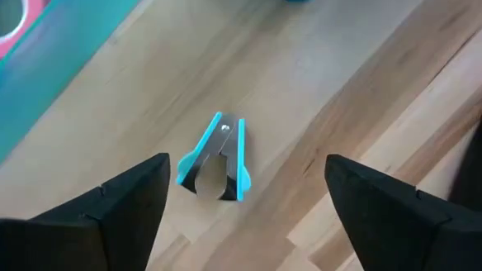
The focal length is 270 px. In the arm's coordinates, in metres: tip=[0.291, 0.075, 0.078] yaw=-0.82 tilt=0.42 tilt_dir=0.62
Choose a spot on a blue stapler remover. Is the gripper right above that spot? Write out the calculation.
Blue stapler remover: pixel (225, 135)
Spot straight below the gripper: (236, 161)
Offset right in the picture: about -0.006 m
Offset up in the picture: about 0.017 m
Picture right, in the arm's axes = (cos(yaw), sin(yaw)) = (cos(-0.82), sin(-0.82)) = (0.682, -0.731)
Picture up, in the arm's axes = (-sin(yaw), cos(yaw)) = (0.731, 0.682)
Move = offset right * picture right + offset up * picture up = -0.006 * (0.682, -0.731) + 0.017 * (0.731, 0.682) = (0.008, 0.016) m
Goal = tip + move = (0.291, 0.075) + (0.008, 0.016) = (0.299, 0.091) m
Length of the move = sqrt(0.008^2 + 0.016^2) = 0.018 m
Lined up (within 0.02 m)? 0.018 < 0.02, so yes
